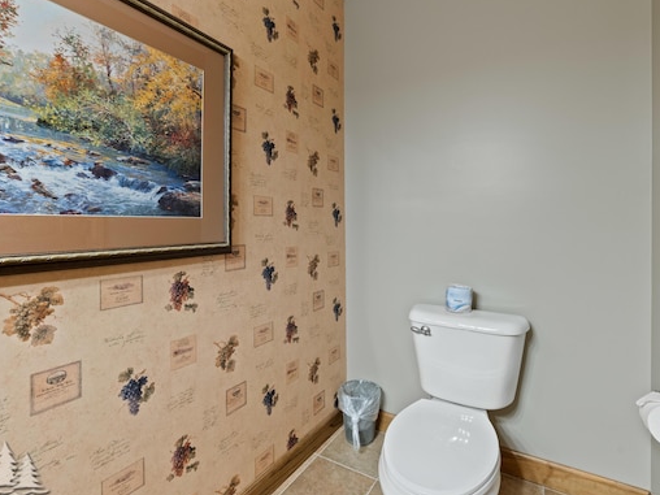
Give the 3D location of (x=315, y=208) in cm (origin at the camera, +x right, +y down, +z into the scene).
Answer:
(-7, -20, 175)

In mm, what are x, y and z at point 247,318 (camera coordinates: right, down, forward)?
(-325, 284, 1371)

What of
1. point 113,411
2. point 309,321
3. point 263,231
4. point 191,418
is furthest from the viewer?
point 309,321

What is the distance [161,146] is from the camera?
1.05 meters

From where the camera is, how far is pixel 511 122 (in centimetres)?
151

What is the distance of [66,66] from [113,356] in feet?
2.45

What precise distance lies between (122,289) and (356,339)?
131cm

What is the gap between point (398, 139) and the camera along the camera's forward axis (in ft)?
5.87

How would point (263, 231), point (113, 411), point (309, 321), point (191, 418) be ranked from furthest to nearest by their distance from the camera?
point (309, 321)
point (263, 231)
point (191, 418)
point (113, 411)

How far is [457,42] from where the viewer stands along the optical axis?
1.62 m

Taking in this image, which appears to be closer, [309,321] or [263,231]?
[263,231]

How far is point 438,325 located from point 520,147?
2.82 ft

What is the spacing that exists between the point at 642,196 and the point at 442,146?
81 centimetres

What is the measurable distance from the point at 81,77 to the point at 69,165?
227 mm

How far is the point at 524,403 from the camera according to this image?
1.53 meters

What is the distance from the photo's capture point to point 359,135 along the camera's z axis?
75.6 inches

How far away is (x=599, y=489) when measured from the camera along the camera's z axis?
139 cm

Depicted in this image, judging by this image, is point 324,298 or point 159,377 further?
point 324,298

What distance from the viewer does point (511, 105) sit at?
1.51 metres

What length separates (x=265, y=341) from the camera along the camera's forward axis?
146 cm

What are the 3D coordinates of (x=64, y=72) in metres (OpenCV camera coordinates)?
(-0.64, -0.42, 0.85)

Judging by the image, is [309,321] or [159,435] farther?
[309,321]

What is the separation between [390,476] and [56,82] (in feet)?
4.68
